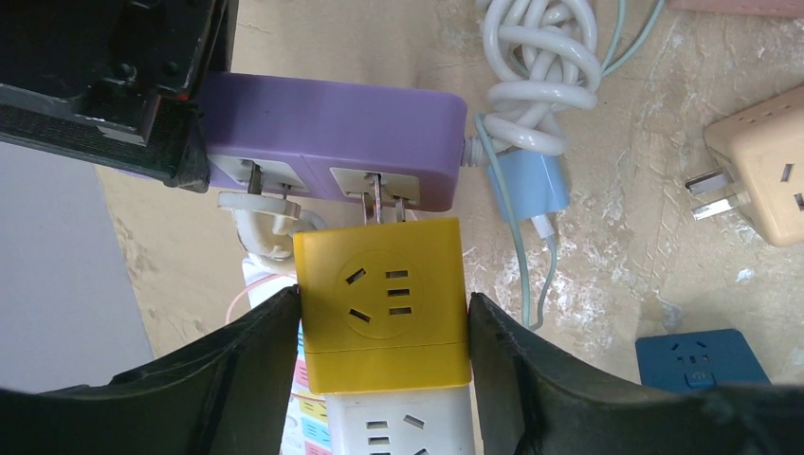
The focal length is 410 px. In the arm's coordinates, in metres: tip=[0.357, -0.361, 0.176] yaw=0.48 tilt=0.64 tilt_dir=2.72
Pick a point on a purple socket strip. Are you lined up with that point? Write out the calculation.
Purple socket strip: at (331, 133)
Where the gripper would land if lowered vertically: (386, 297)
Offset right in the picture ≈ -0.024 m
Offset up in the picture ≈ 0.056 m
Picture right, in the arm's axes = (cos(yaw), sin(yaw)) = (cos(0.48), sin(0.48)) = (0.887, 0.462)
Picture up, in the arm's axes = (-sin(yaw), cos(yaw)) = (-0.462, 0.887)
Move = offset right × picture right + offset up × picture up = -0.024 × (0.887, 0.462) + 0.056 × (-0.462, 0.887) = (-0.047, 0.039) m
New position = tip + move = (0.357, -0.361) + (-0.047, 0.039) = (0.310, -0.322) m
Length of the move = √((-0.047)² + 0.039²) = 0.061 m
Lined up (within 0.02 m)? 0.061 ≥ 0.02, so no
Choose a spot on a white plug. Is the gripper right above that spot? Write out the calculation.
White plug: at (270, 218)
Where the gripper would land if lowered vertically: (386, 297)
Offset right in the picture ≈ -0.052 m
Offset up in the picture ≈ 0.022 m
Picture right, in the arm's axes = (cos(yaw), sin(yaw)) = (cos(0.48), sin(0.48)) = (0.887, 0.462)
Picture up, in the arm's axes = (-sin(yaw), cos(yaw)) = (-0.462, 0.887)
Move = offset right × picture right + offset up × picture up = -0.052 × (0.887, 0.462) + 0.022 × (-0.462, 0.887) = (-0.056, -0.005) m
New position = tip + move = (0.357, -0.361) + (-0.056, -0.005) = (0.301, -0.366) m
Length of the move = √((-0.056)² + (-0.005)²) = 0.056 m
Lined up (within 0.02 m)? 0.056 ≥ 0.02, so no
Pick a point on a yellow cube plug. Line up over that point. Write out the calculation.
Yellow cube plug: at (385, 304)
Where the gripper would land if lowered vertically: (386, 297)
Offset right in the picture ≈ 0.007 m
Offset up in the picture ≈ 0.007 m
Picture right, in the arm's axes = (cos(yaw), sin(yaw)) = (cos(0.48), sin(0.48)) = (0.887, 0.462)
Picture up, in the arm's axes = (-sin(yaw), cos(yaw)) = (-0.462, 0.887)
Move = offset right × picture right + offset up × picture up = 0.007 × (0.887, 0.462) + 0.007 × (-0.462, 0.887) = (0.003, 0.009) m
New position = tip + move = (0.357, -0.361) + (0.003, 0.009) = (0.360, -0.352) m
Length of the move = √(0.003² + 0.009²) = 0.009 m
Lined up already (within 0.02 m)? 0.009 < 0.02, so yes
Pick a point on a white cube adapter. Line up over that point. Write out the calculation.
White cube adapter: at (408, 427)
Where the gripper would land if lowered vertically: (386, 297)
Offset right in the picture ≈ 0.016 m
Offset up in the picture ≈ -0.038 m
Picture right, in the arm's axes = (cos(yaw), sin(yaw)) = (cos(0.48), sin(0.48)) = (0.887, 0.462)
Picture up, in the arm's axes = (-sin(yaw), cos(yaw)) = (-0.462, 0.887)
Move = offset right × picture right + offset up × picture up = 0.016 × (0.887, 0.462) + (-0.038) × (-0.462, 0.887) = (0.032, -0.026) m
New position = tip + move = (0.357, -0.361) + (0.032, -0.026) = (0.389, -0.387) m
Length of the move = √(0.032² + (-0.026)²) = 0.041 m
Lined up already (within 0.02 m)? 0.041 ≥ 0.02, so no
